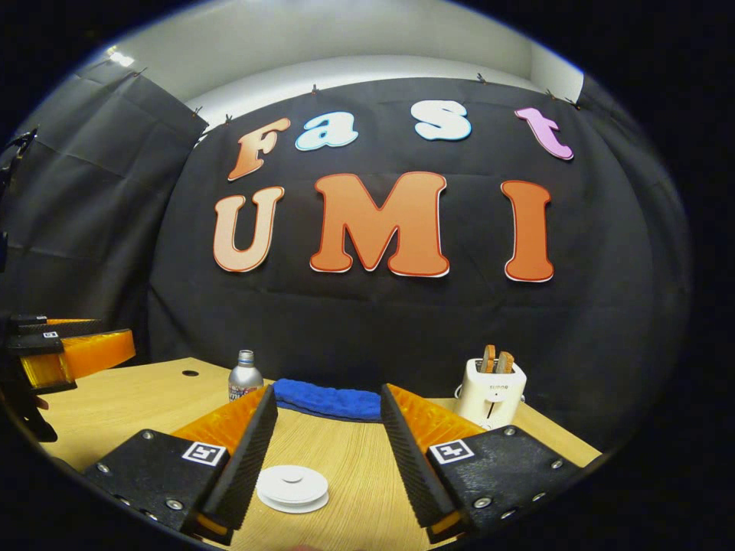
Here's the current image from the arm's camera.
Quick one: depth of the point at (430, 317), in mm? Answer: Roughly 598 mm.
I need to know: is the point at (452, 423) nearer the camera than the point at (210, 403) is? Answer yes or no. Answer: Yes.
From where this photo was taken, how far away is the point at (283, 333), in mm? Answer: Roughly 680 mm.
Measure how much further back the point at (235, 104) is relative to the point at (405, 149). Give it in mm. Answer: Roughly 583 mm.
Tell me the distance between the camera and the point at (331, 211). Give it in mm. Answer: Roughly 696 mm.
